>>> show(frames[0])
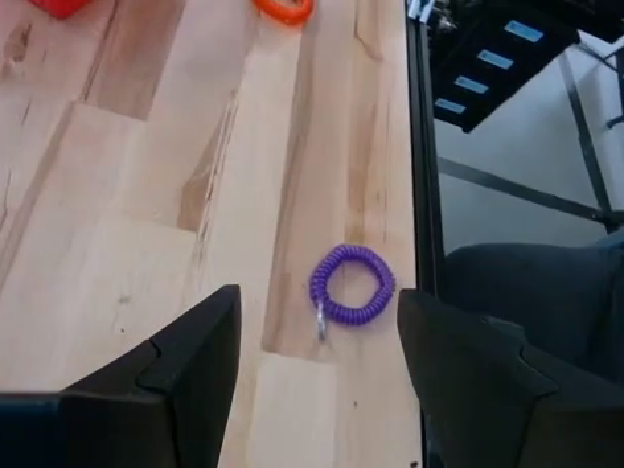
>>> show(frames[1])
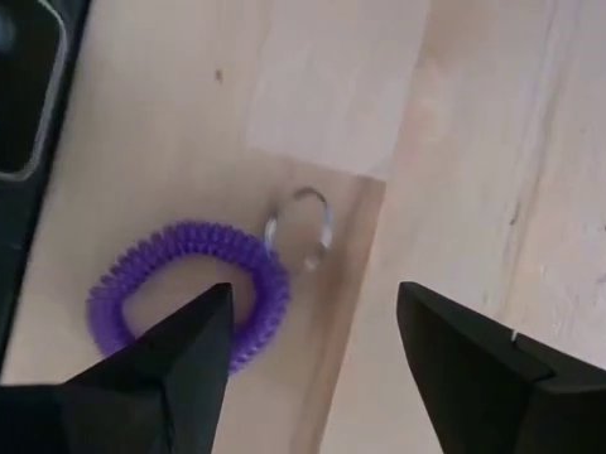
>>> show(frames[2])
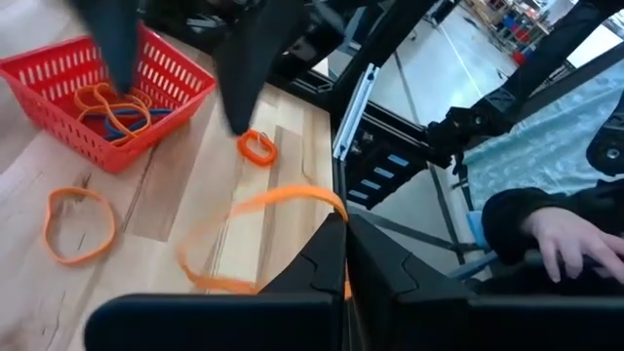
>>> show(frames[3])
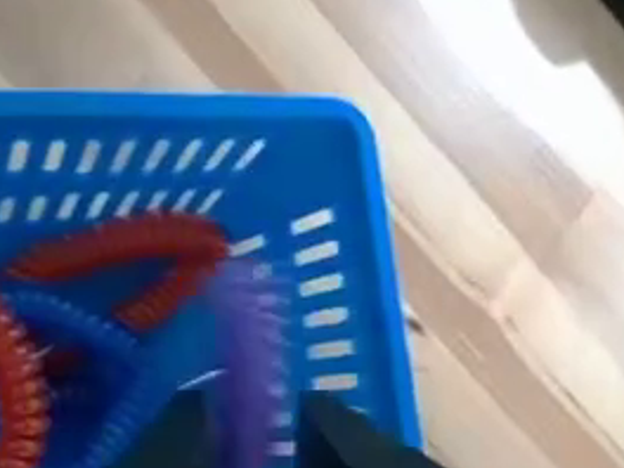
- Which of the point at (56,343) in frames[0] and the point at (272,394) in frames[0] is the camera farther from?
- The point at (272,394) in frames[0]
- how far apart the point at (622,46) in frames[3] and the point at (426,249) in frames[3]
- 0.119 meters
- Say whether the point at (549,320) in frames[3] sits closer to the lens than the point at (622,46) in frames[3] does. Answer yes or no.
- Yes
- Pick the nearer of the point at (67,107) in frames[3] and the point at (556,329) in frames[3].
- The point at (67,107) in frames[3]
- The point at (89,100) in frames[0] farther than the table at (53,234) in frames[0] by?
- 0.038 meters
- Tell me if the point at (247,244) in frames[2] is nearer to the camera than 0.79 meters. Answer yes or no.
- Yes
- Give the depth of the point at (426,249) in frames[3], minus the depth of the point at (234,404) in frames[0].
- 0.035 meters
